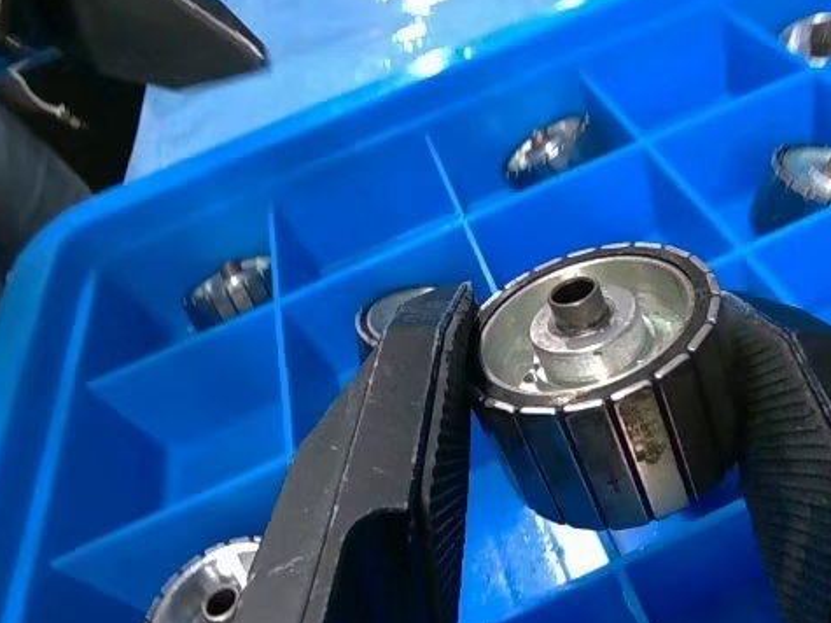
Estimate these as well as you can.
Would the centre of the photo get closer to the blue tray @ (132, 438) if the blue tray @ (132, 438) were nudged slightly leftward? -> No.
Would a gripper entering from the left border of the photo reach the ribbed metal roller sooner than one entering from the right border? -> No.
